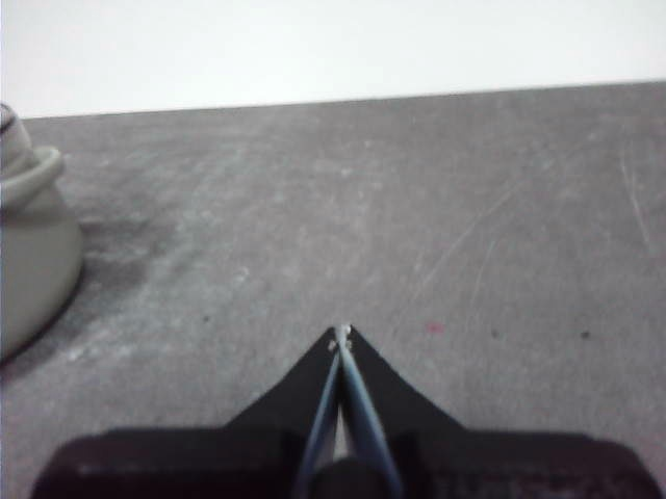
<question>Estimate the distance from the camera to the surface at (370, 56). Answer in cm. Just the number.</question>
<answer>71.8</answer>
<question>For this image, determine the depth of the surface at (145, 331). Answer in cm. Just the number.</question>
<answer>33.0</answer>
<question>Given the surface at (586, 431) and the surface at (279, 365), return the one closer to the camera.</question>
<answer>surface at (586, 431)</answer>
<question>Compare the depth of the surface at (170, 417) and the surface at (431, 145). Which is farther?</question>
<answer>surface at (431, 145)</answer>
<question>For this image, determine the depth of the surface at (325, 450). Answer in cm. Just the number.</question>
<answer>10.0</answer>
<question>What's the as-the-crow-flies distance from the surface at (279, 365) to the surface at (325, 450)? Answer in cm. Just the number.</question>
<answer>19.6</answer>
